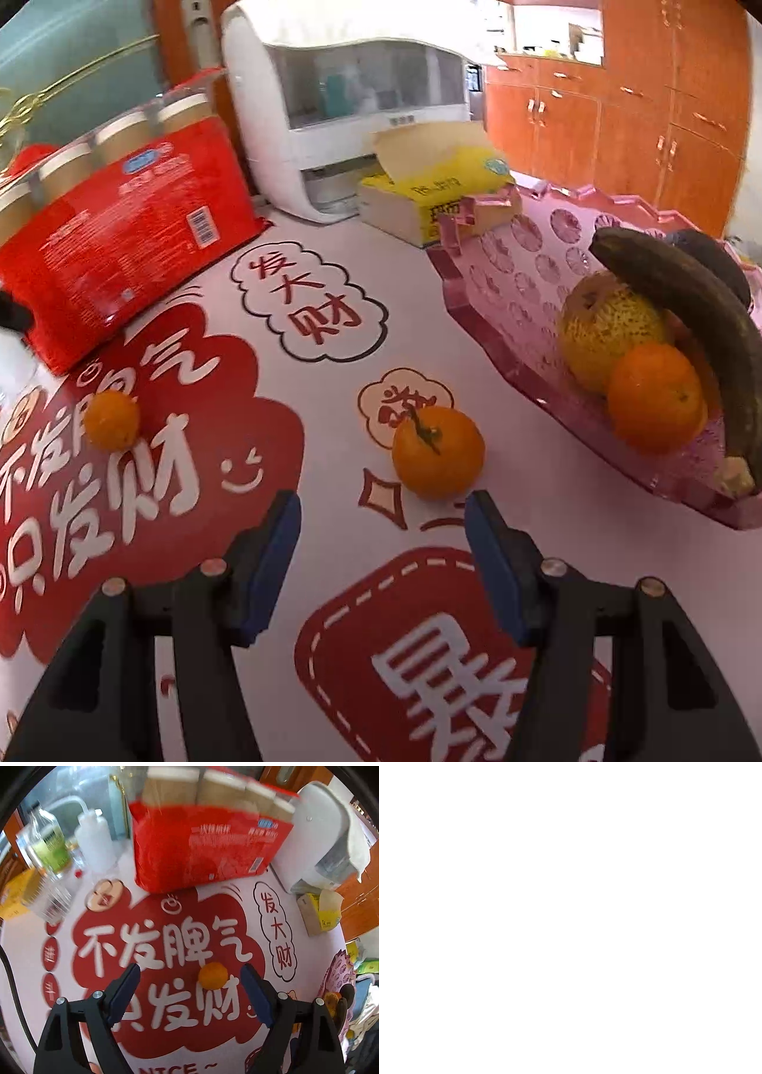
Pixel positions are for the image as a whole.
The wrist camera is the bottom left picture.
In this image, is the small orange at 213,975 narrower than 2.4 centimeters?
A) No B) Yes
A)
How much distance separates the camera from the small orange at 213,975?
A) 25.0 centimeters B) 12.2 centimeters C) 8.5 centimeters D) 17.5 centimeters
D)
